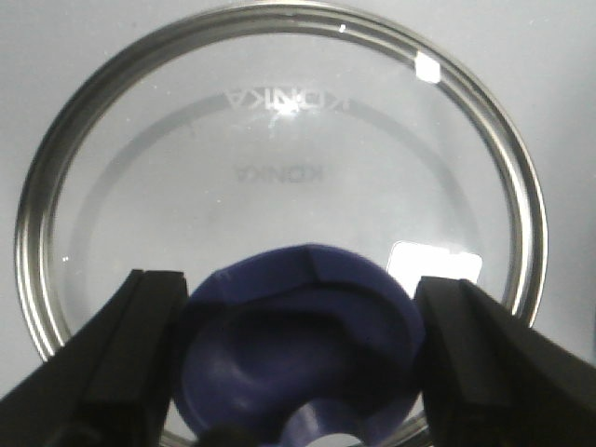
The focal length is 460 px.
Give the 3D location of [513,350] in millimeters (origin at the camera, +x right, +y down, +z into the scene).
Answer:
(38, 26, 82)

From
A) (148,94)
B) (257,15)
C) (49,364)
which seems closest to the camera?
(49,364)

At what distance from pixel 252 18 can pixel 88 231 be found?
10.4 cm

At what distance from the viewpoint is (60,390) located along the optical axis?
72 mm

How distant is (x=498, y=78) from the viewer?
0.177 meters

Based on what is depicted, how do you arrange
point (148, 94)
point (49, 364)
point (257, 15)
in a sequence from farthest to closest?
1. point (148, 94)
2. point (257, 15)
3. point (49, 364)

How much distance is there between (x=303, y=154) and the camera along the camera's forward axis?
178mm

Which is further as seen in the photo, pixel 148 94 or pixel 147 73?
pixel 148 94

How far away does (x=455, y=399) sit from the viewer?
7.8 centimetres

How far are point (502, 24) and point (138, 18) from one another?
134 millimetres

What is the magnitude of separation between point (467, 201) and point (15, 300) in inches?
7.33

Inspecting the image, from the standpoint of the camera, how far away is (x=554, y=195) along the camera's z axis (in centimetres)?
18.9

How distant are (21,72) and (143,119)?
0.045 m

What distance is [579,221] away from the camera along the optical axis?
0.192 metres

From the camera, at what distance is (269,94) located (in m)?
0.173

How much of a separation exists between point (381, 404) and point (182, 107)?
12.5 cm

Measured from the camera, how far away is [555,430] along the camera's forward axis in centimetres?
7.0

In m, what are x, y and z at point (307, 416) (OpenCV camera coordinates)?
(0.002, 0.042, 0.090)

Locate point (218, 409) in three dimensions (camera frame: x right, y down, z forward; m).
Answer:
(-0.016, 0.041, 0.092)

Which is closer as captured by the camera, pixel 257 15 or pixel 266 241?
pixel 257 15

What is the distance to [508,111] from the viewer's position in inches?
7.09

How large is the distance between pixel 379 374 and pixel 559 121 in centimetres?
14.0

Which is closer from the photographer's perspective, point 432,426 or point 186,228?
point 432,426
